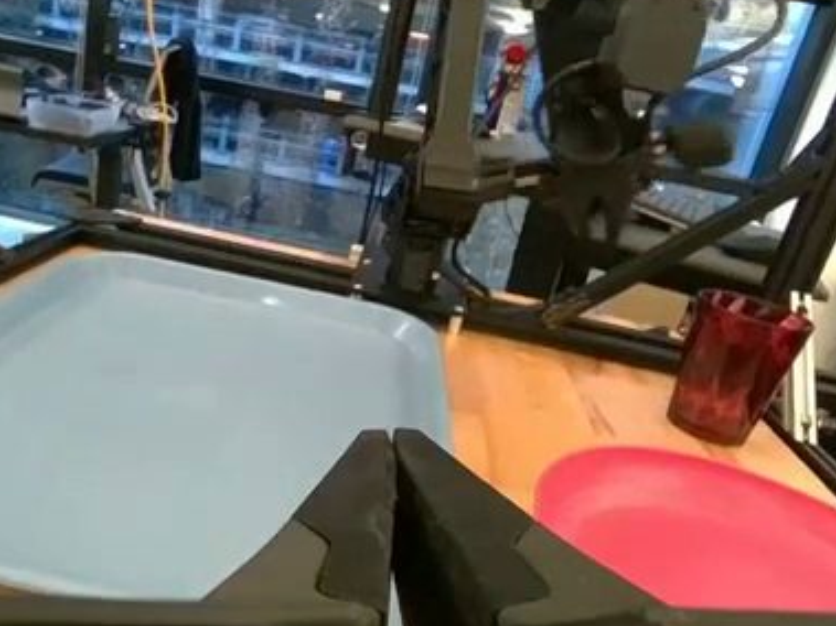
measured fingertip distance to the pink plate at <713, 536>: 441 millimetres
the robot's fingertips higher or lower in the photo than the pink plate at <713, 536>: higher
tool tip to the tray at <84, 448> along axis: 286 millimetres
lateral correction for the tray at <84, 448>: left
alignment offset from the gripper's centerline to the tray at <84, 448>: 153 millimetres to the left / 157 millimetres down
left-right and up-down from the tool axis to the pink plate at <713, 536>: 244 millimetres to the right / 224 millimetres down
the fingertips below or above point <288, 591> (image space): above
